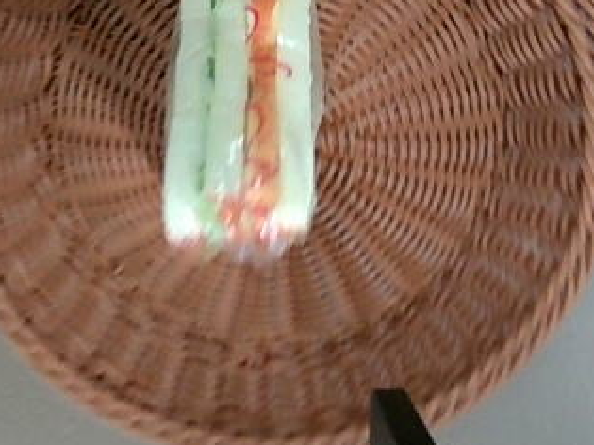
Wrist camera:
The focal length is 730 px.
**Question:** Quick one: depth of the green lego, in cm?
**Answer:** I don't see a green lego.

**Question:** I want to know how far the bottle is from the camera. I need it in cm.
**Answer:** This photo doesn't show any bottle.

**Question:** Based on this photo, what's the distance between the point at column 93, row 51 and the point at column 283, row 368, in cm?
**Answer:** Looks like 18.0 centimetres.

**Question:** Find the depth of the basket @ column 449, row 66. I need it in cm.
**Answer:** 34.0 centimetres or so.

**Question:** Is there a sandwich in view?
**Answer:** yes

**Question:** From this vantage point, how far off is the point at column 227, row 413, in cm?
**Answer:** Somewhere near 35.8 centimetres.

